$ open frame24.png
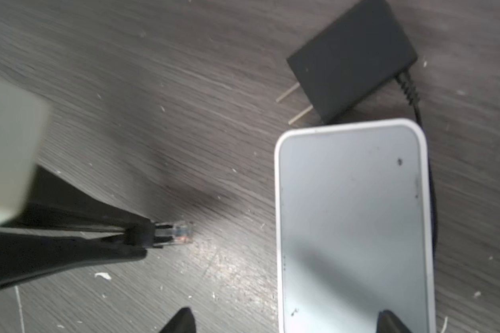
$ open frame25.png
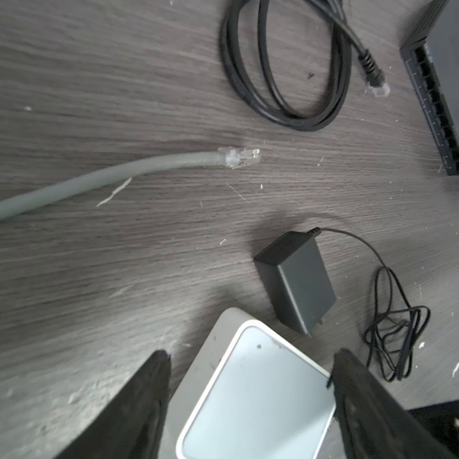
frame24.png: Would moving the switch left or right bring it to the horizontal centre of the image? Left
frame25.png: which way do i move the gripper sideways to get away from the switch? Left
